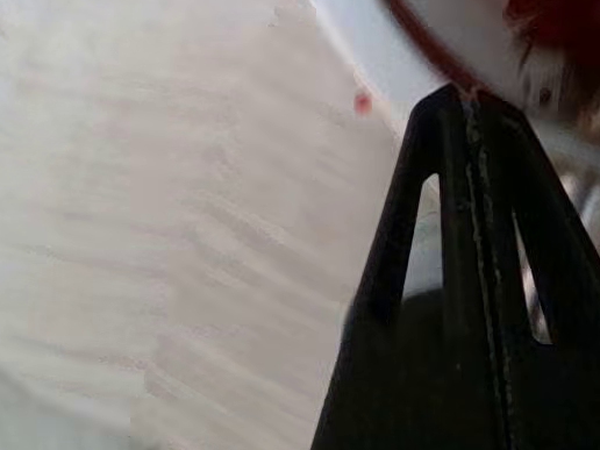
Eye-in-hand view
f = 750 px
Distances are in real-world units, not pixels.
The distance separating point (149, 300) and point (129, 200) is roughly 2.1 in.
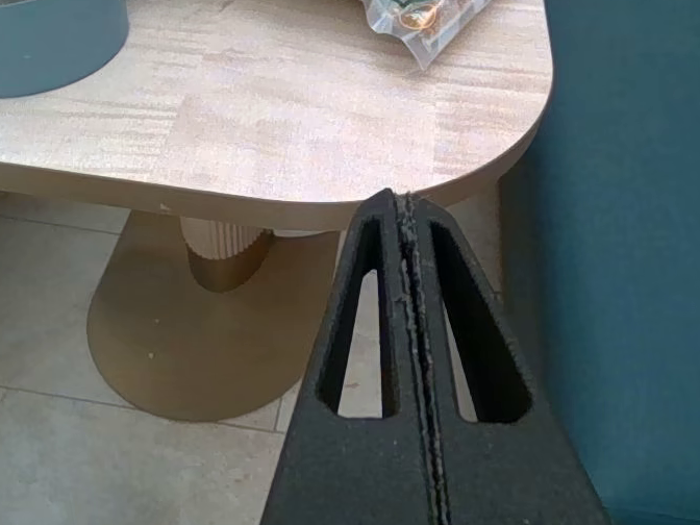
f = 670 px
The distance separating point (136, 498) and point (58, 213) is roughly 21.8 in.
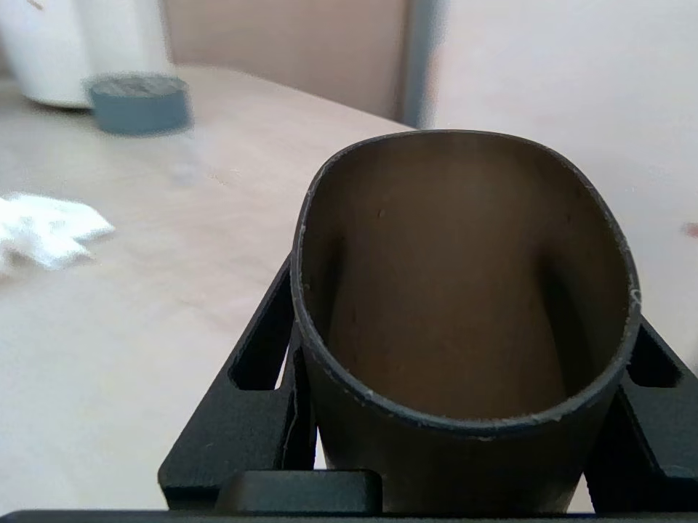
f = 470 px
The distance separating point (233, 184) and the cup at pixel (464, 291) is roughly 17.0 in.
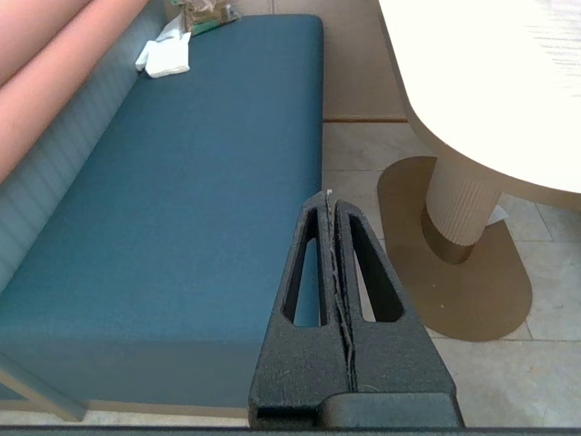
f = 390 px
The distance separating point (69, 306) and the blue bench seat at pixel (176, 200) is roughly 9.6 in.
